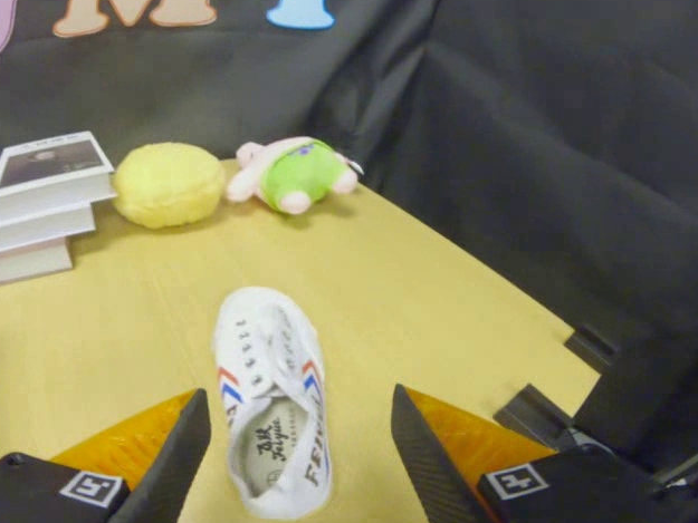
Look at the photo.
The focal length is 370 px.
The yellow round plush cushion at pixel (x=168, y=184) has a depth from the camera of 453 mm.
Depth-wise, of the pink-and-green plush toy at pixel (x=294, y=172) and the pale wooden table at pixel (x=430, y=309), the nearer is the pale wooden table.
The black cloth wall at pixel (x=564, y=131) lies at roughly 800 mm from the camera.
Comparing how far the point at (x=87, y=332) and the point at (x=150, y=248) are from the camera, the farther is the point at (x=150, y=248).
The depth at the point at (x=550, y=123) is 821 mm.
Relative to the point at (x=374, y=473), the point at (x=147, y=349) is further back by 68 mm.
Depth-wise, of the point at (x=108, y=327) and the point at (x=513, y=145), the nearer is the point at (x=108, y=327).
The Euclidean distance from the point at (x=374, y=473) to the pale wooden table at pixel (x=430, y=309) measures 243 mm.
